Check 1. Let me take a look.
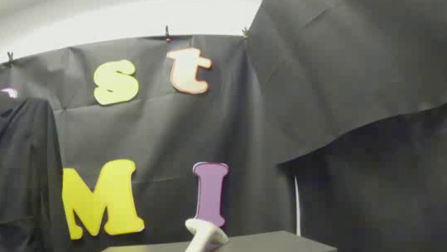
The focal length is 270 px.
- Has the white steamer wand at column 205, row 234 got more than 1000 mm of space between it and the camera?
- No
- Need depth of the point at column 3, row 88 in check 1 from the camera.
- 1000 mm
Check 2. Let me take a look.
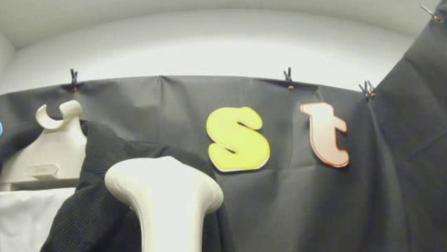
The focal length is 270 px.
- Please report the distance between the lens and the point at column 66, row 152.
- 287 mm
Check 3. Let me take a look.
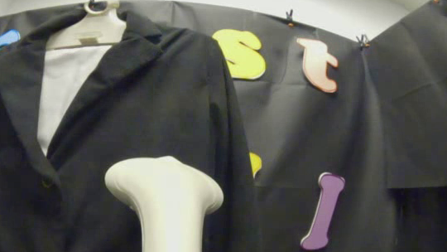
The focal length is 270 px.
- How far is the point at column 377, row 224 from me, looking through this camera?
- 827 mm
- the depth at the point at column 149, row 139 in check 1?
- 1037 mm
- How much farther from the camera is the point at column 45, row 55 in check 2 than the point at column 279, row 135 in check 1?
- 456 mm
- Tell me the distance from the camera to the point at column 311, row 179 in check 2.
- 794 mm
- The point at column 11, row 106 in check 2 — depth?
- 815 mm
